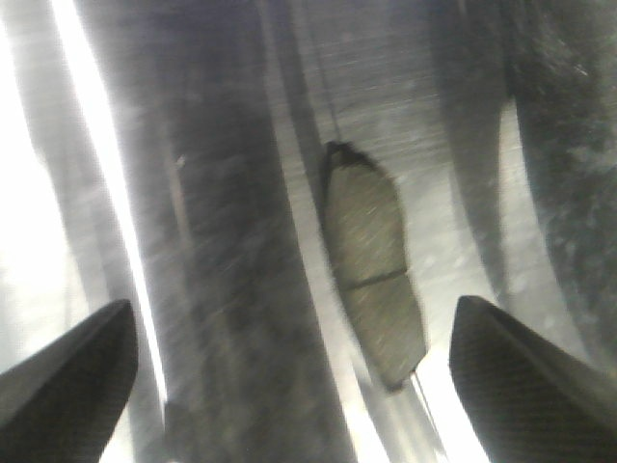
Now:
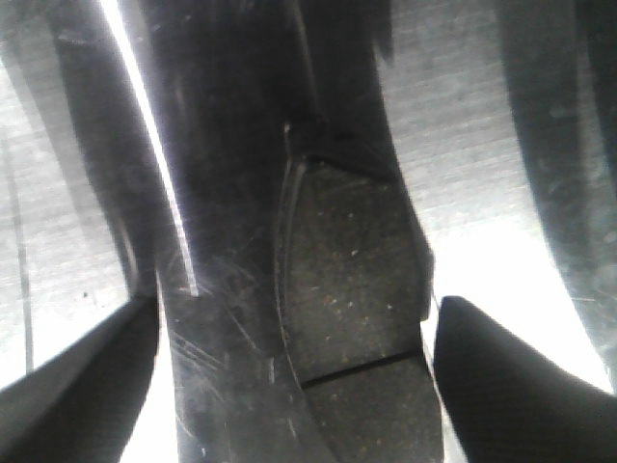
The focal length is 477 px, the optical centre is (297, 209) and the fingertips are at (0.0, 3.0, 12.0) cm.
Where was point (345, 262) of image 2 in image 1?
[369, 213]
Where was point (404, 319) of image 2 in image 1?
[401, 248]
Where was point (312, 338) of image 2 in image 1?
[353, 257]
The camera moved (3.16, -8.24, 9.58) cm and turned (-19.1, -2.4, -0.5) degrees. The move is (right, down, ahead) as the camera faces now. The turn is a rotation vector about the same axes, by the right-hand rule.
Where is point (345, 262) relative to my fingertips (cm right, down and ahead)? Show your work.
In image 1: (369, 213)
Lens distortion: small
Without the rotation = (369, 213) rotated by (19.1, 2.4, 0.5) degrees = (395, 48)
Shift in y = 48 - 262 = -214 px
Pixels from centre = 48 - 209 = -161 px
Depth = (focal length * move down - pixels from centre * move ahead) / shift = (477 * (-8.24) - (-161) * 9.58) / (-214) = (-3930.48 - (-1542.38)) / (-214) = -2388.1 / (-214) = 11.2 cm
Right of the camera = (x - centre x) * depth / focal length = (345 - 297) * 11.2 / 477 = 1.1 cm
Down from the camera = (y - centre y) * depth / focal length = (262 - 209) * 11.2 / 477 = 1.2 cm
Offset = (right, down, depth) - fingertips = (1.1, 1.2, 11.2) - (0.0, 3.0, 12.0) = (1.1, -1.8, -0.8) cm
Is that point where the fingertips would close? no
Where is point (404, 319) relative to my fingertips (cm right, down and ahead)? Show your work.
In image 1: (401, 248)
Lens distortion: small
Without the rotation = (401, 248) rotated by (19.1, 2.4, 0.5) degrees = (426, 87)
Shift in y = 87 - 319 = -232 px
Pixels from centre = 87 - 209 = -122 px
Depth = (focal length * move down - pixels from centre * move ahead) / shift = (477 * (-8.24) - (-122) * 9.58) / (-232) = (-3930.48 - (-1168.76)) / (-232) = -2761.72 / (-232) = 11.9 cm
Right of the camera = (x - centre x) * depth / focal length = (404 - 297) * 11.9 / 477 = 2.7 cm
Down from the camera = (y - centre y) * depth / focal length = (319 - 209) * 11.9 / 477 = 2.7 cm
Offset = (right, down, depth) - fingertips = (2.7, 2.7, 11.9) - (0.0, 3.0, 12.0) = (2.7, -0.3, -0.1) cm
Is that point where the fingertips would close? maybe
